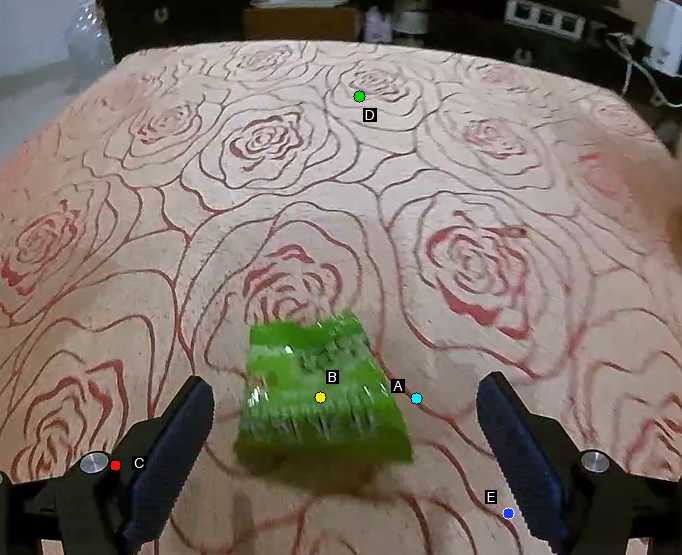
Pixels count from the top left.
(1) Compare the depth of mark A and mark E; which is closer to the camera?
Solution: Mark E
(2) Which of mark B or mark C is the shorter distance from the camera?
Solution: Mark C
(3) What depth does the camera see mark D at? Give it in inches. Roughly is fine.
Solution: 13in
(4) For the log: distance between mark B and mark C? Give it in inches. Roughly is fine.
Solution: 3in
